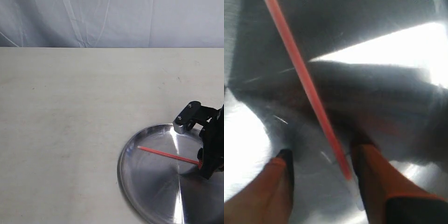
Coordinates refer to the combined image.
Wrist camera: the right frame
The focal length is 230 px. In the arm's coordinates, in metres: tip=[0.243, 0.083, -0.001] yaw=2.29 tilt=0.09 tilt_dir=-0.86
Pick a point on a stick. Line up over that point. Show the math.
Stick: pixel (308, 91)
Where the gripper would land: (326, 166)
Error right in the picture ≈ -0.010 m
Error up in the picture ≈ 0.040 m
Picture right, in the arm's axes = (cos(yaw), sin(yaw)) = (cos(2.29), sin(2.29)) = (-0.659, 0.752)
Picture up, in the arm's axes = (-sin(yaw), cos(yaw)) = (-0.752, -0.659)
Move = error right · picture right + error up · picture up = -0.010 · (-0.659, 0.752) + 0.040 · (-0.752, -0.659) = (-0.023, -0.034) m
Goal = tip + move = (0.243, 0.083) + (-0.023, -0.034) = (0.220, 0.049) m
Distance to move = √((-0.023)² + (-0.034)²) = 0.041 m
Lined up before the move (within 0.02 m)? 0.041 ≥ 0.02, so no
